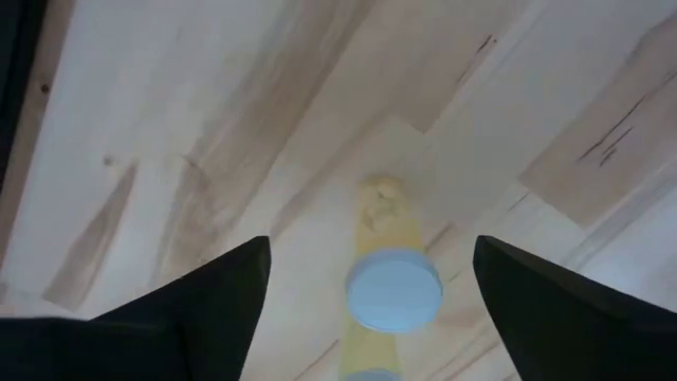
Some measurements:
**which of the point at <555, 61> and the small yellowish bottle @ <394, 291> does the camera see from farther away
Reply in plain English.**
Seen from the camera, of the point at <555, 61> and the small yellowish bottle @ <394, 291> the further one is the point at <555, 61>.

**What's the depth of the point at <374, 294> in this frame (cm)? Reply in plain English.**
From where the picture was taken, the point at <374, 294> is about 9.5 centimetres away.

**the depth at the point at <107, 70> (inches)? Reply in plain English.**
The point at <107, 70> lies at roughly 5.1 inches from the camera.

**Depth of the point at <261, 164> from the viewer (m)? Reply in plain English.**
Relative to the camera, the point at <261, 164> sits at a depth of 0.146 metres.

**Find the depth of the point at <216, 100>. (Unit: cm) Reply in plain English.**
From where the picture was taken, the point at <216, 100> is about 13.4 centimetres away.

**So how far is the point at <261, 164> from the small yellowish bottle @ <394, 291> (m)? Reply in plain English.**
The small yellowish bottle @ <394, 291> lies at a distance from the point at <261, 164> of about 0.081 metres.

